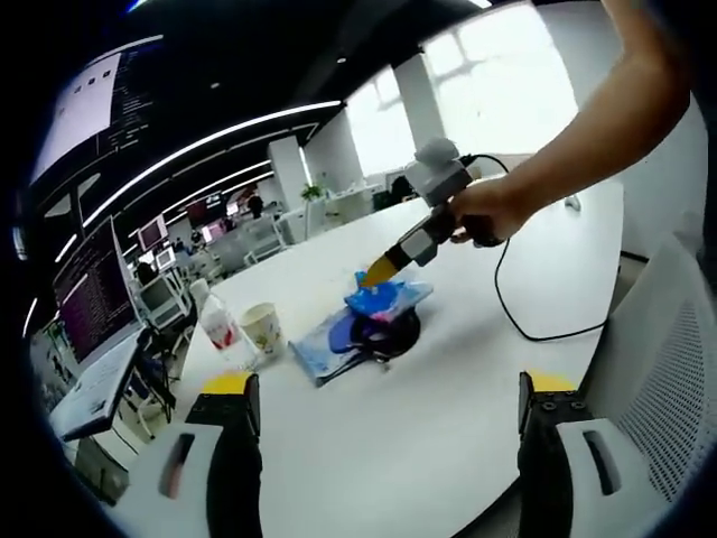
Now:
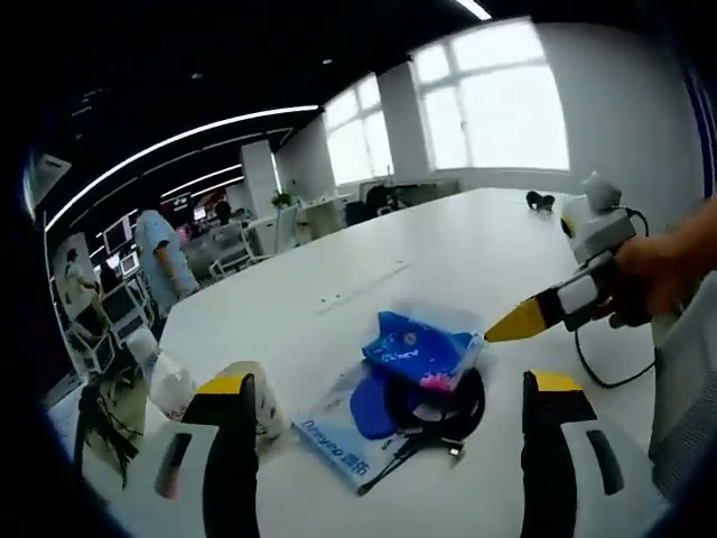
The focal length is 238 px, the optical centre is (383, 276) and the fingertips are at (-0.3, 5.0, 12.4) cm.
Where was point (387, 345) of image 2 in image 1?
[361, 295]
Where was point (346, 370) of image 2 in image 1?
[334, 313]
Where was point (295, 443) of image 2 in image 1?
[288, 358]
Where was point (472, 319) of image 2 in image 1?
[411, 275]
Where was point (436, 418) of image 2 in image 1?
[377, 339]
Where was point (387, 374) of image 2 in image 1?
[356, 314]
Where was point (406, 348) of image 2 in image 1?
[372, 296]
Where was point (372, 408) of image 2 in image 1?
[342, 334]
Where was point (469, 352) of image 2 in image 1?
[402, 295]
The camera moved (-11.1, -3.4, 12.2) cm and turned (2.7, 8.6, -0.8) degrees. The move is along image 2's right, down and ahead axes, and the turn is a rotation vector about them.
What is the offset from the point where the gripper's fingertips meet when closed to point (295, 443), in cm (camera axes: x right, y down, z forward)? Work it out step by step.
In image 1: (288, 358)
Lens distortion: too large to triangulate
Depth by eye ≈ 20.5 cm
Right of the camera ≈ -9.9 cm
Down from the camera ≈ 18.7 cm
Offset = (right, down, depth) − fingertips = (-9.9, 18.7, 20.5) − (-0.3, 5.0, 12.4) = (-9.6, 13.7, 8.1) cm
If I closed now, would that point be between the fingertips? no
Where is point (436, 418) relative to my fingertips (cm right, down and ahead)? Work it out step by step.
In image 1: (377, 339)
Lens distortion: too large to triangulate
Depth by eye ≈ 20.5 cm
Right of the camera ≈ 5.3 cm
Down from the camera ≈ 14.3 cm
Offset = (right, down, depth) − fingertips = (5.3, 14.3, 20.5) − (-0.3, 5.0, 12.4) = (5.6, 9.3, 8.1) cm
If I closed now, would that point be between the fingertips? no
